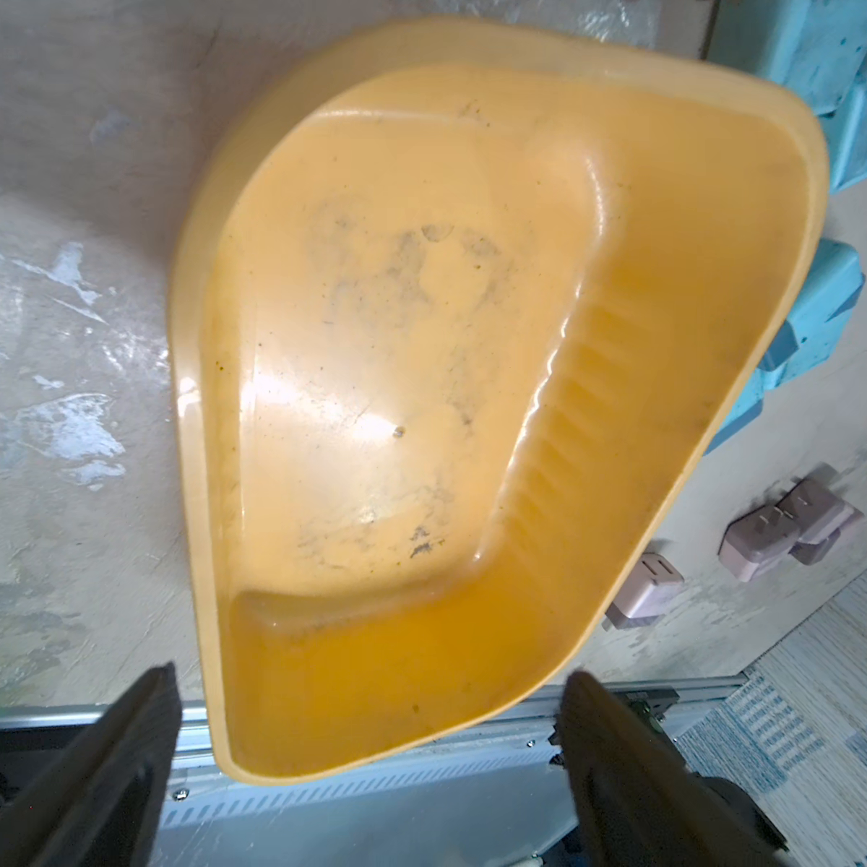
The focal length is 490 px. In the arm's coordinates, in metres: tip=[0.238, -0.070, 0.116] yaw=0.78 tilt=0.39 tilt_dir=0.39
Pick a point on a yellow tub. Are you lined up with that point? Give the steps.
Yellow tub: pixel (500, 236)
Going straight down, the gripper lands at: (280, 411)
Offset right in the image: about 0.080 m
Offset up in the image: about 0.051 m
Image right, in the arm's axes = (cos(yaw), sin(yaw)) = (cos(0.78), sin(0.78)) = (0.711, 0.703)
Image up, in the arm's axes = (-sin(yaw), cos(yaw)) = (-0.703, 0.711)
Move = offset right * image right + offset up * image up = 0.080 * (0.711, 0.703) + 0.051 * (-0.703, 0.711) = (0.021, 0.093) m
New position = tip + move = (0.238, -0.070) + (0.021, 0.093) = (0.259, 0.023) m
Length of the move = sqrt(0.021^2 + 0.093^2) = 0.095 m
Lined up (within 0.02 m)? 0.095 >= 0.02, so no
